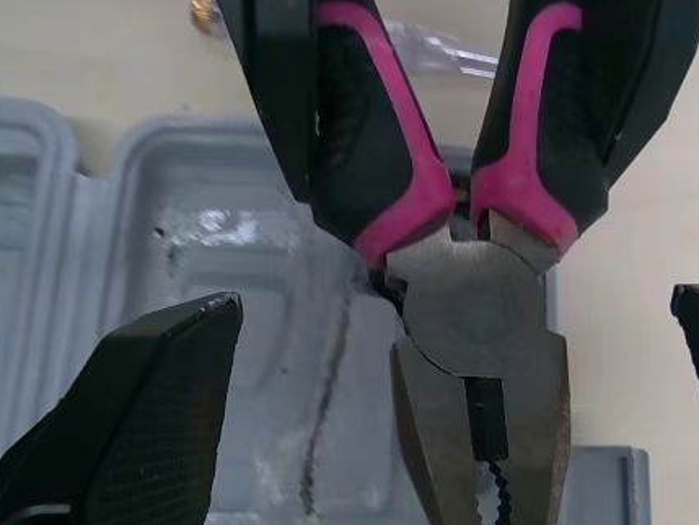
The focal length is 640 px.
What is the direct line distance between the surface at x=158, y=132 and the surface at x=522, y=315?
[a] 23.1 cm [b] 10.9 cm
b
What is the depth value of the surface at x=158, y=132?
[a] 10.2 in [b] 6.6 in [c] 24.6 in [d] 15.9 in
b
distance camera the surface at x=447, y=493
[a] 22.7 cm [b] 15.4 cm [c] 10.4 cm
c
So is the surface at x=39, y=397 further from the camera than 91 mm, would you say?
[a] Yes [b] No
a
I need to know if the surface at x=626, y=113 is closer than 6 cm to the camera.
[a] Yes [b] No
b
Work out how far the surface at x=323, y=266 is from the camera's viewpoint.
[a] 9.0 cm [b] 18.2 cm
b
